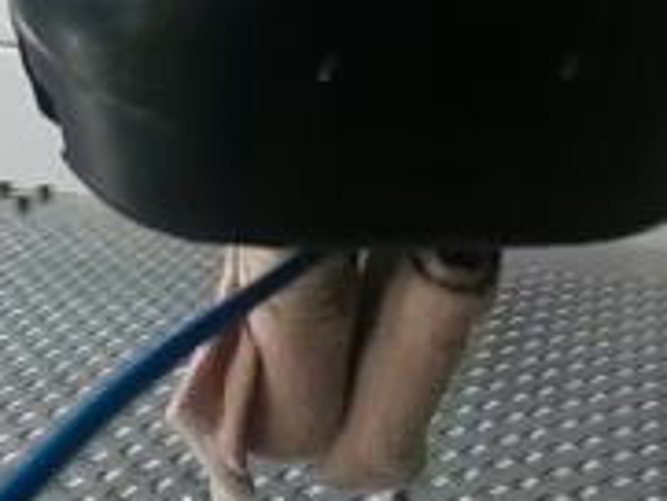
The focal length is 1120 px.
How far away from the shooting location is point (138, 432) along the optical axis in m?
0.417

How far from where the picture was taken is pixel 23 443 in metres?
0.404

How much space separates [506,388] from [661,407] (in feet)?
0.201

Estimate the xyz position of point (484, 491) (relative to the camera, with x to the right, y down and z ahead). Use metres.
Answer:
(0.053, 0.084, 0.386)

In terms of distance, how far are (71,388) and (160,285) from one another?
0.129 meters

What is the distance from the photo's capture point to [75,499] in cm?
36.8

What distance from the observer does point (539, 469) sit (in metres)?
0.401

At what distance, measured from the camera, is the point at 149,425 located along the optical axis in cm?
42.5

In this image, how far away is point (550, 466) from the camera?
1.323ft

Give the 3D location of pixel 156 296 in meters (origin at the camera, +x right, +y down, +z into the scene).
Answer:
(-0.088, 0.023, 0.556)

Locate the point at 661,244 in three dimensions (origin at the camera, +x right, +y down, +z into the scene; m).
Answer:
(0.195, -0.003, 0.681)

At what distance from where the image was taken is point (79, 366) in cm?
47.2

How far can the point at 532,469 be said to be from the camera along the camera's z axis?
1.314 ft

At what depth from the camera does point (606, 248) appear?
0.656 metres
